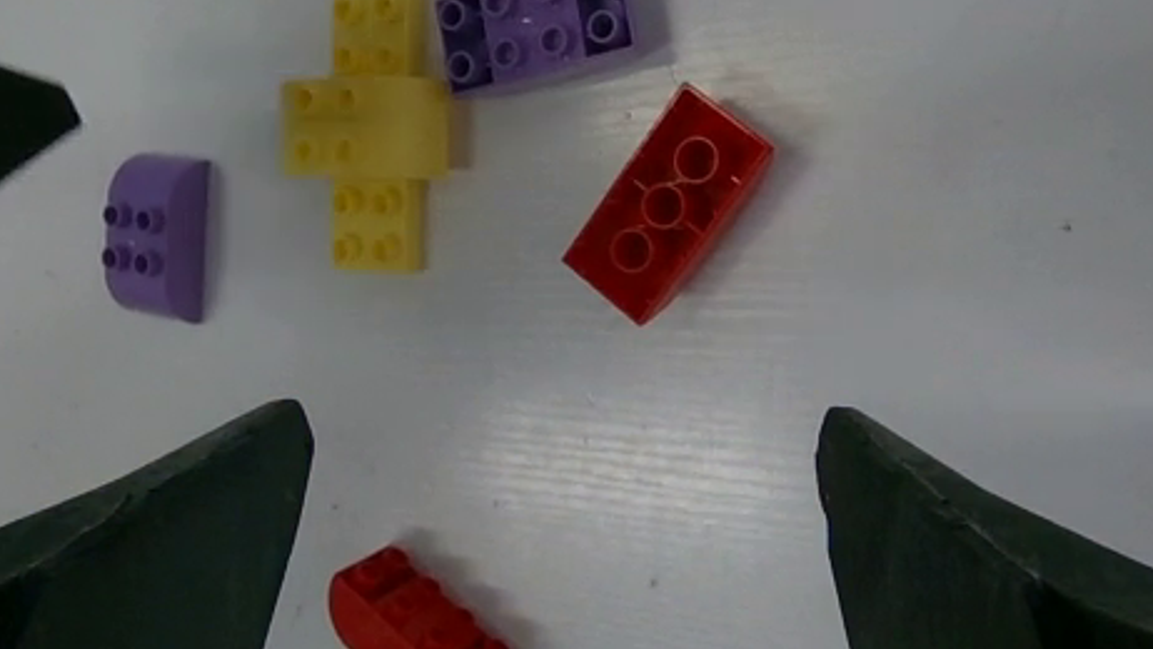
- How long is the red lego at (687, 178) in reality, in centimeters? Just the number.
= 6.3
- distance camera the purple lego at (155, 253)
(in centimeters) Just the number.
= 35.8
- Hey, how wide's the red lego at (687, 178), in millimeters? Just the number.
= 34
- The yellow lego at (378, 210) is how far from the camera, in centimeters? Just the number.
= 32.7
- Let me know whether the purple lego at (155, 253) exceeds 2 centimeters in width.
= Yes.
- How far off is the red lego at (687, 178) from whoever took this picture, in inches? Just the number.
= 10.9
